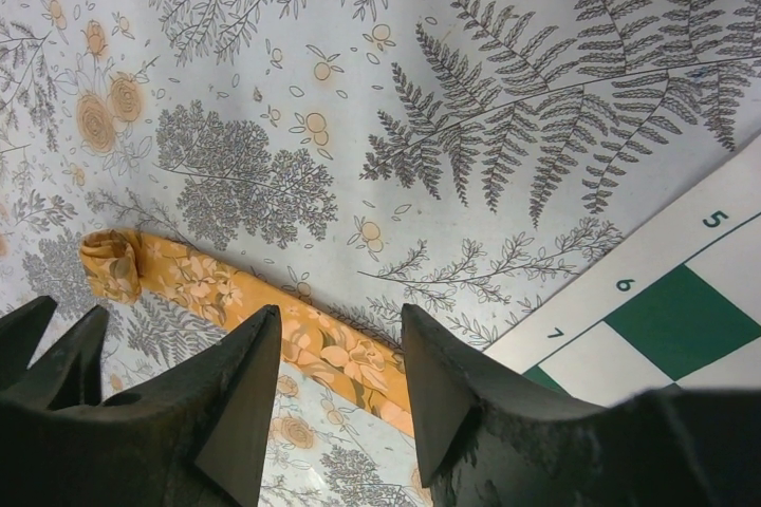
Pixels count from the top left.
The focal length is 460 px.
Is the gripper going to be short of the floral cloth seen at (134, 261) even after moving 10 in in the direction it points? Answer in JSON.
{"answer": false}
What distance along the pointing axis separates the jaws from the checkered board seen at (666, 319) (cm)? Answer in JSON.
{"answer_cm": 1.4}
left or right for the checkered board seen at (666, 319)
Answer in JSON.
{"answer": "right"}
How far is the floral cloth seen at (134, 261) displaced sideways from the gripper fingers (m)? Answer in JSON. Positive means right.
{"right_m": -0.151}
